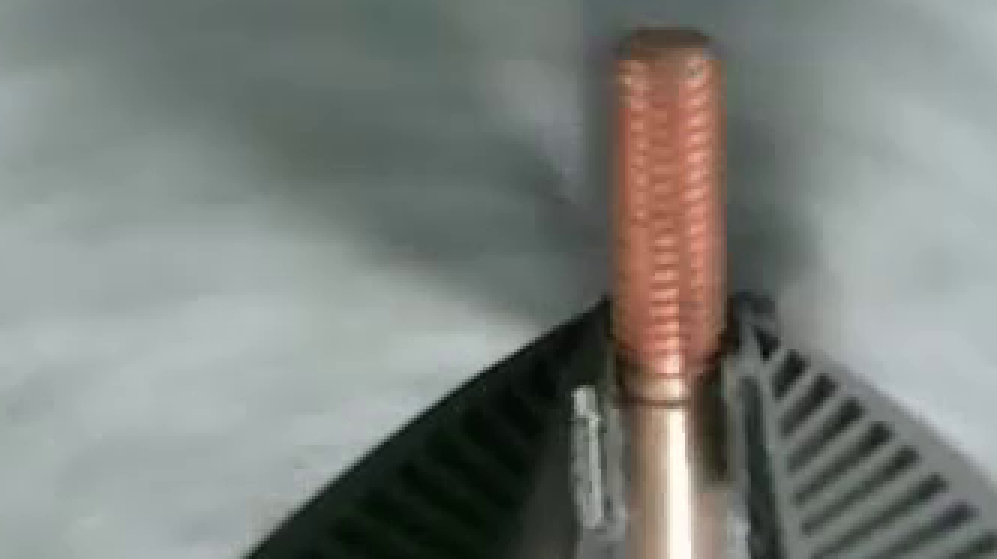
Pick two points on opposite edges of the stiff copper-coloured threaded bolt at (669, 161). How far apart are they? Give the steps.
Physical size ≈ 3.2 cm
Edges: (669, 31), (669, 398)
Apparent size = 398 − 31 = 367 px
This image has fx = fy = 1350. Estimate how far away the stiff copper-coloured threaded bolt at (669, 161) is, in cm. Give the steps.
Distance = focal length × physical size / apparent size = 1350 × 3.2 / 367 = 11.8 cm
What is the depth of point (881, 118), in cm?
11.5
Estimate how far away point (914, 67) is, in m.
0.113
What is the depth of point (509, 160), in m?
0.117
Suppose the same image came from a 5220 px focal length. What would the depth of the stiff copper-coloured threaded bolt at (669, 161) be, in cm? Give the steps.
Distance = focal length × physical size / apparent size = 5220 × 3.2 / 367 = 45.5 cm
